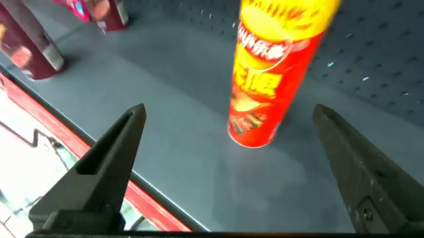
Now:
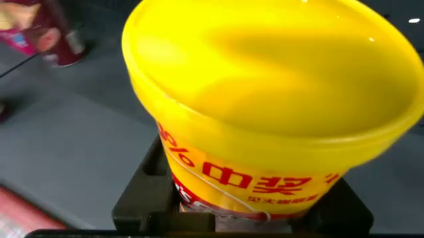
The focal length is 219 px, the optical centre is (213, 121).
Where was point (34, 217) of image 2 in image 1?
[81, 143]
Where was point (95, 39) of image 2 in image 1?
[138, 12]
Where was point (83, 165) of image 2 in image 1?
[118, 112]
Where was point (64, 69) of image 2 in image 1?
[111, 34]
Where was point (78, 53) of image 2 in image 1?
[124, 22]
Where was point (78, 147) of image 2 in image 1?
[116, 97]
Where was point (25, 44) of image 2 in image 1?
[82, 12]
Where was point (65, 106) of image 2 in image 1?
[109, 65]
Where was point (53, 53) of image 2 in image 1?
[103, 20]
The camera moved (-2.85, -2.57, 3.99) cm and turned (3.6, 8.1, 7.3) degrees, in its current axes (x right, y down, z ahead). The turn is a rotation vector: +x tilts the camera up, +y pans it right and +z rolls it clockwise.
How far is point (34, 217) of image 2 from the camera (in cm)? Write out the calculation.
Match in image 1: (81, 143)
Lens distortion: small
Corrected for the turn = (81, 143) rotated by (-3.6, -8.1, -7.3) degrees = (38, 181)
Disparity in y = 181 - 217 = -36 px
Pixels from centre = 181 - 121 = 60 px
Depth = (focal length * move down - pixels from centre * move ahead) / disparity = (219 * (-2.57) - 60 * 3.99) / (-36) = (-562.83 - 239.4) / (-36) = -802.23 / (-36) = 22.3 cm
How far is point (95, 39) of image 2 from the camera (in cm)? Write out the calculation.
Match in image 1: (138, 12)
Lens distortion: small
Corrected for the turn = (138, 12) rotated by (-3.6, -8.1, -7.3) degrees = (91, 35)
Disparity in x = 91 - 95 = -4 px, too small to triangulate
Depth ~ 41.1 cm
